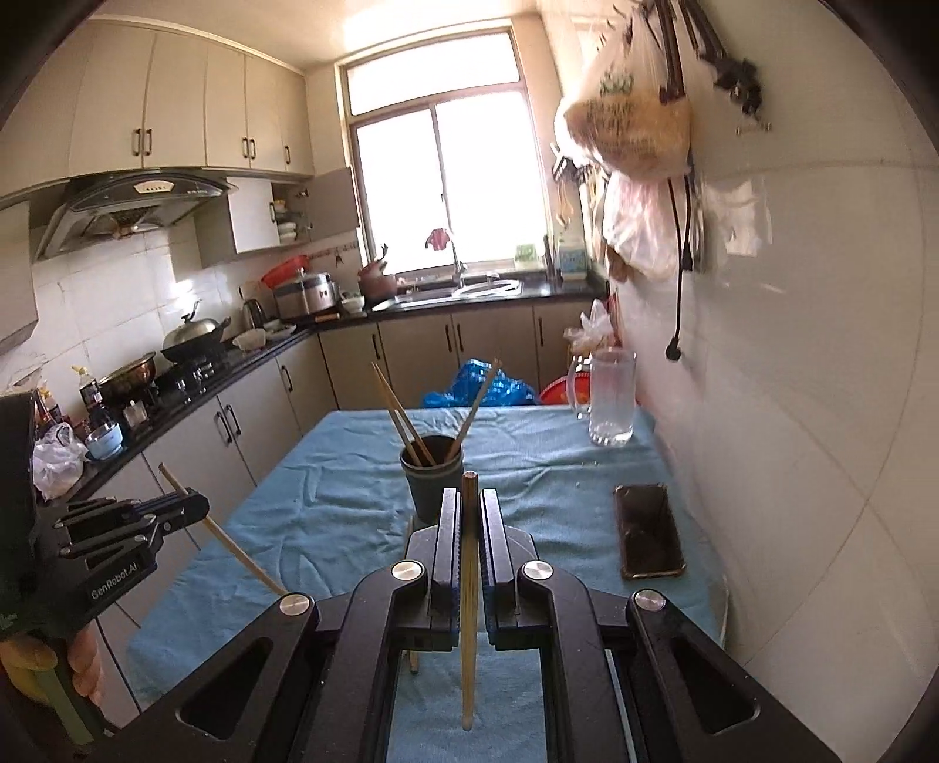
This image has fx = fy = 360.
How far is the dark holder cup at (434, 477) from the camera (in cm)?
45.5
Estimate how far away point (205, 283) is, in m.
1.499
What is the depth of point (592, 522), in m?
0.434
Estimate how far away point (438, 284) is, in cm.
205.0
